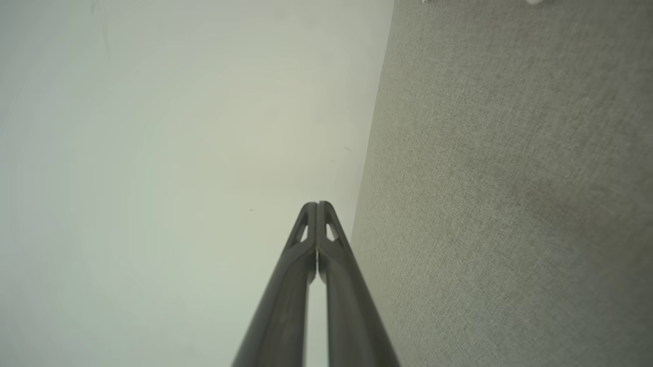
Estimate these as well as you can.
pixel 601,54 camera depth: 107 mm
